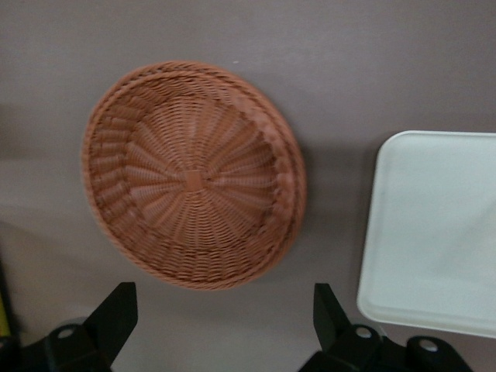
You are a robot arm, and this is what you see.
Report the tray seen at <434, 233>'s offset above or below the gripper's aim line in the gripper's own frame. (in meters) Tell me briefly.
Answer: Move the gripper 0.038 metres down.
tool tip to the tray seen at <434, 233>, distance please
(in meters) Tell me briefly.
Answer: approx 0.326 metres
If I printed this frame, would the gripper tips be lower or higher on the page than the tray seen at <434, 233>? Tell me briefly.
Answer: In the frame, the gripper tips appear lower than the tray seen at <434, 233>.
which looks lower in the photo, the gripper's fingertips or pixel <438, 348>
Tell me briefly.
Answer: Pixel <438, 348> is lower in the photo.
